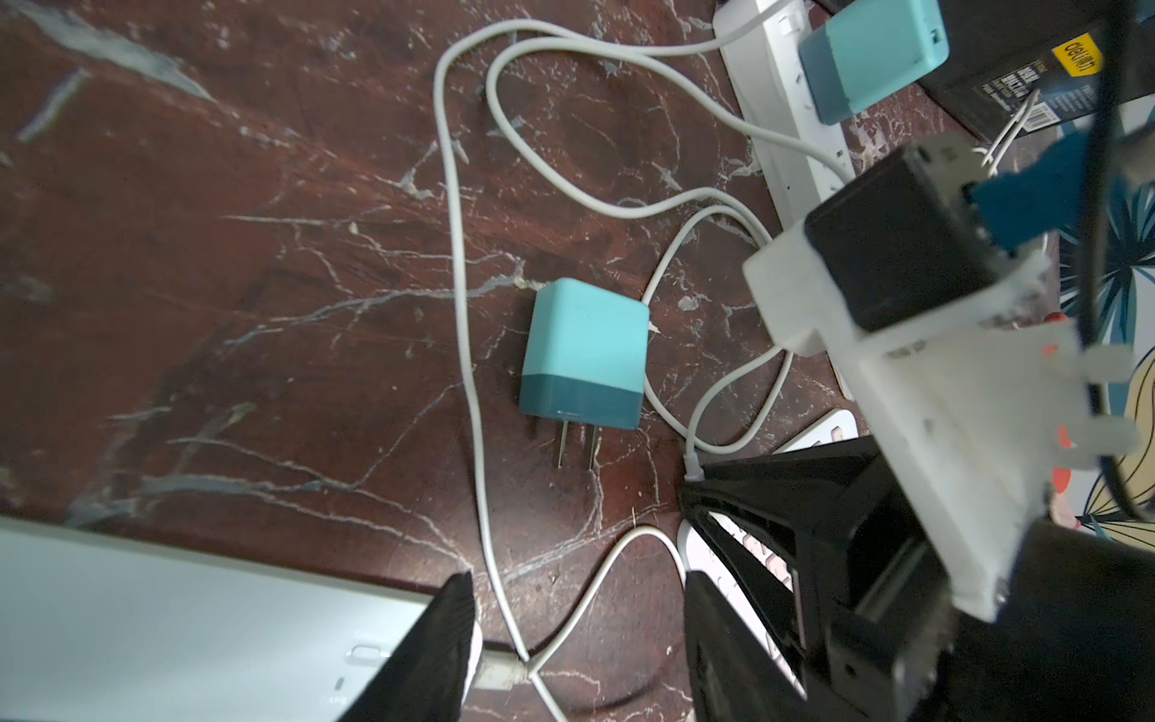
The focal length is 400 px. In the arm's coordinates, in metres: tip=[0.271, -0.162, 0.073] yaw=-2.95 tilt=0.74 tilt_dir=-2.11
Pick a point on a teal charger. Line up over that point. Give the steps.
Teal charger: pixel (583, 372)
Spot straight below the gripper: (492, 519)
Offset right in the picture ≈ 0.022 m
Offset up in the picture ≈ 0.049 m
Picture right, in the arm's axes = (cos(yaw), sin(yaw)) = (cos(-2.95), sin(-2.95)) = (-0.982, -0.190)
Picture up, in the arm's axes = (-sin(yaw), cos(yaw)) = (0.190, -0.982)
Move = offset right × picture right + offset up × picture up = 0.022 × (-0.982, -0.190) + 0.049 × (0.190, -0.982) = (-0.012, -0.052) m
New position = tip + move = (0.271, -0.162) + (-0.012, -0.052) = (0.259, -0.214) m
Distance to move = √((-0.012)² + (-0.052)²) = 0.053 m
Already lined up (within 0.02 m)? 0.053 ≥ 0.02, so no
